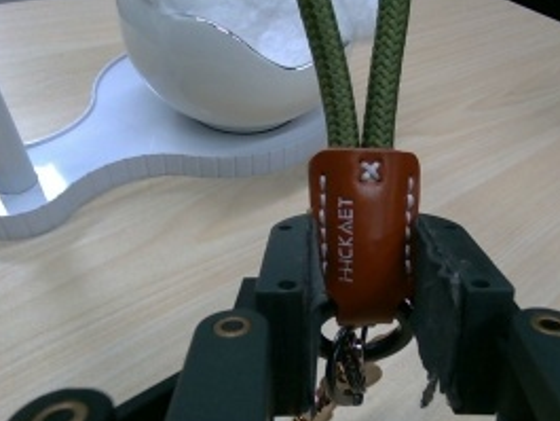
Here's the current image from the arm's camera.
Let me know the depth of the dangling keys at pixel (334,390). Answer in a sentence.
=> The dangling keys at pixel (334,390) sits about 9.4 centimeters away.
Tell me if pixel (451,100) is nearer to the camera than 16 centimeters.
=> no
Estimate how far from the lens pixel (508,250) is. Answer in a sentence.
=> I'd say 24.3 centimeters.
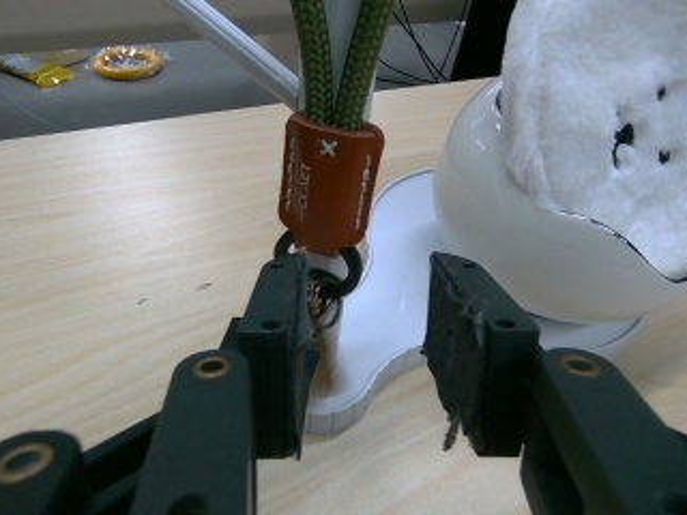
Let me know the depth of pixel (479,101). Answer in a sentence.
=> Pixel (479,101) sits about 20.8 centimeters away.
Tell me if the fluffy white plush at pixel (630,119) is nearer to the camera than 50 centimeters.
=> yes
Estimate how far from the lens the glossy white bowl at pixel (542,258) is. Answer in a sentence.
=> I'd say 18.8 centimeters.
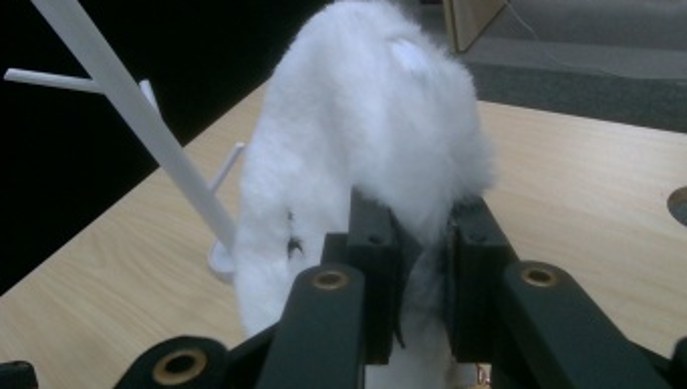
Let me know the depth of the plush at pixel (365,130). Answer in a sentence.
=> The plush at pixel (365,130) sits about 9.0 centimeters away.
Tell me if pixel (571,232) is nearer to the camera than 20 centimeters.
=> no
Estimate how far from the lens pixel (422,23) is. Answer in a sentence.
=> I'd say 212.2 centimeters.
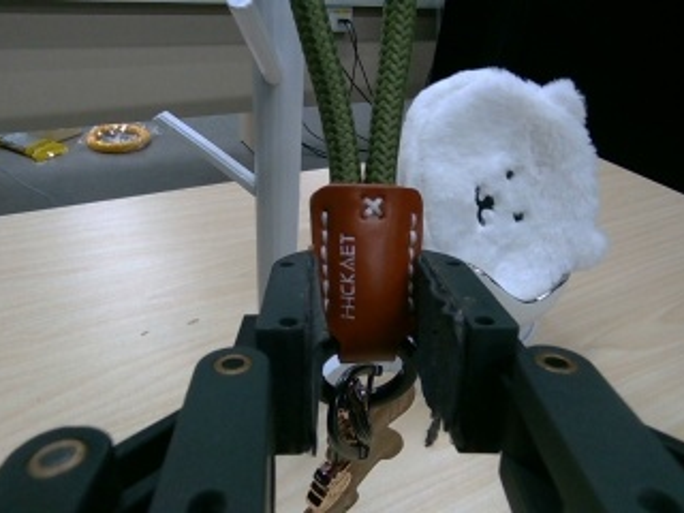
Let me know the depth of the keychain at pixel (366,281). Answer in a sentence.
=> The keychain at pixel (366,281) sits about 9.1 centimeters away.
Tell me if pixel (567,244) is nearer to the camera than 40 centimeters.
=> yes
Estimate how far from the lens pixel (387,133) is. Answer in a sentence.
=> I'd say 9.2 centimeters.
